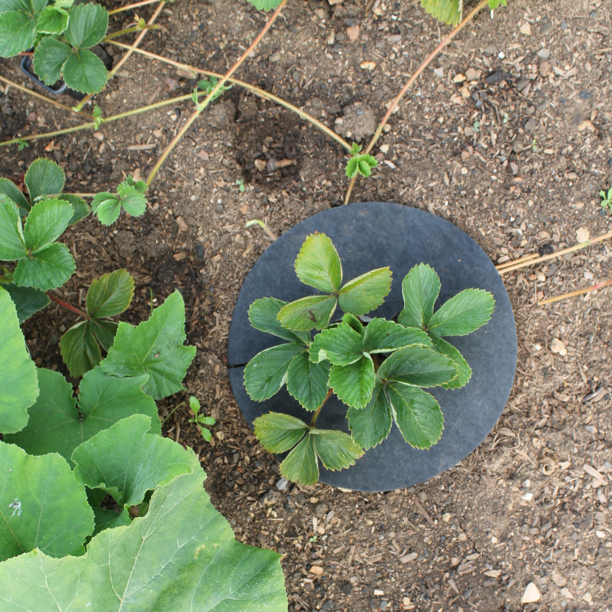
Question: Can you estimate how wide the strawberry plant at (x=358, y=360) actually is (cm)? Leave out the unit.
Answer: 24

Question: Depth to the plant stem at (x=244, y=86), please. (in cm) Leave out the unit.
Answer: 82

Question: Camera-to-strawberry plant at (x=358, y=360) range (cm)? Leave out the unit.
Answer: 63

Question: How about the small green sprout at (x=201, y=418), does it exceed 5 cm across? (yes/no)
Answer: No.

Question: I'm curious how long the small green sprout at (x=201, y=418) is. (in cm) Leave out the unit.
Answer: 6

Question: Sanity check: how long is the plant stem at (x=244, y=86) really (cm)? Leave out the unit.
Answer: 30

